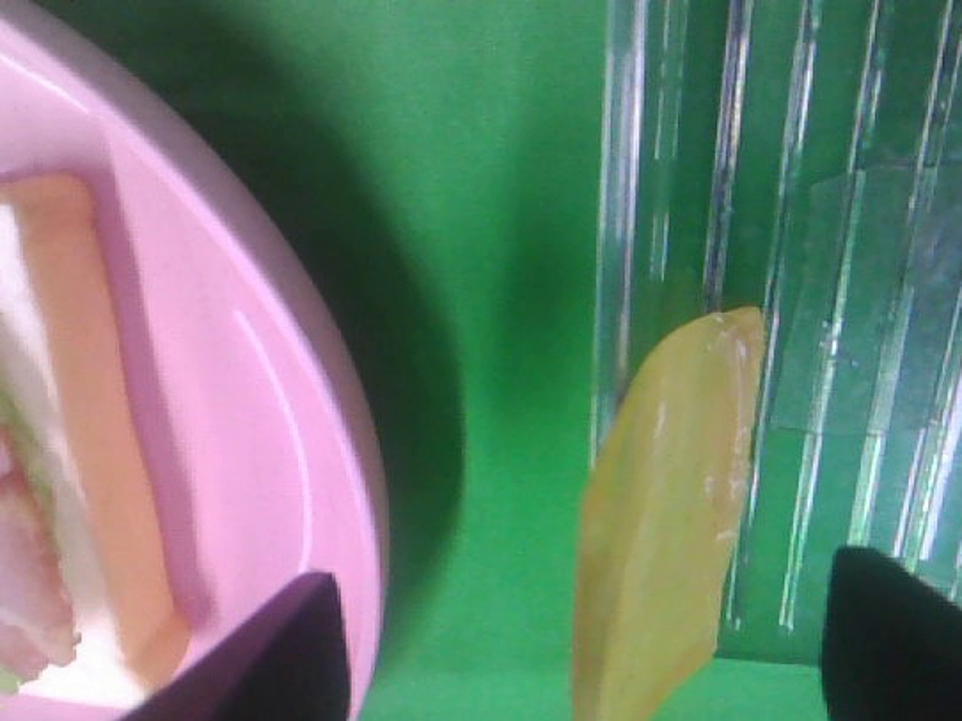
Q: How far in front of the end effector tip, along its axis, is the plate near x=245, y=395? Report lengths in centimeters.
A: About 7 cm.
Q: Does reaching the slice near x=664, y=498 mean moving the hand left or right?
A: Right, that's it.
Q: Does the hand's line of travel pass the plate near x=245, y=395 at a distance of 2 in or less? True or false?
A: false
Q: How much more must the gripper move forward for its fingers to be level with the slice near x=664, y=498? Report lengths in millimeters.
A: About 28 mm along the axis.
